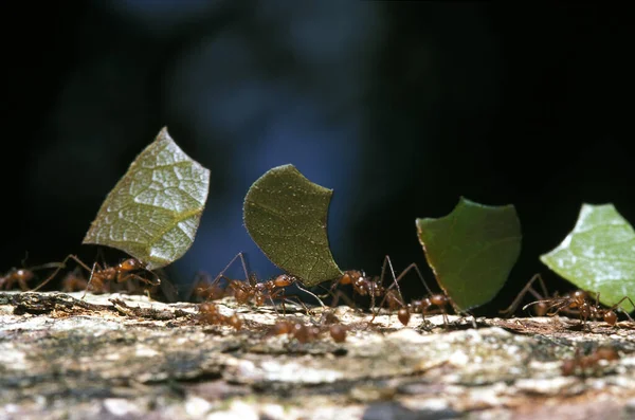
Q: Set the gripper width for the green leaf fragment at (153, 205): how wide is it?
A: I'd estimate 1.2 cm.
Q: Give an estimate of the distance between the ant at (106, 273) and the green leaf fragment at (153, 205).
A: ~2.1 cm
